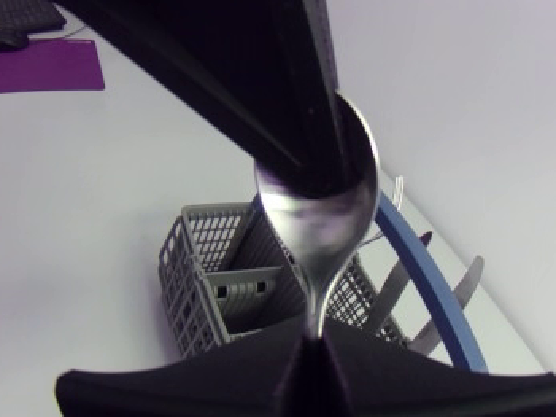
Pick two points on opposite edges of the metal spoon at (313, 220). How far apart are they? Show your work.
Actual span ≈ 2.5 cm
Edge pixels: (277, 233), (377, 200)
Span in the image = √((377 - 277)² + (233 - 200)²) = 105 px
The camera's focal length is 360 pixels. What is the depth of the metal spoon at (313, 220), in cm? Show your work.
Depth = focal length × actual span / span in the image = 360 × 2.5 / 105 = 8.6 cm
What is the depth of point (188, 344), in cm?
24.9
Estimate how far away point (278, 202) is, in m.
0.086
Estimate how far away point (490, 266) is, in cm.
67.4
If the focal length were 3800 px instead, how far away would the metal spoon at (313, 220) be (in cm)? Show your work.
Depth = focal length × actual span / span in the image = 3800 × 2.5 / 105 = 90.5 cm
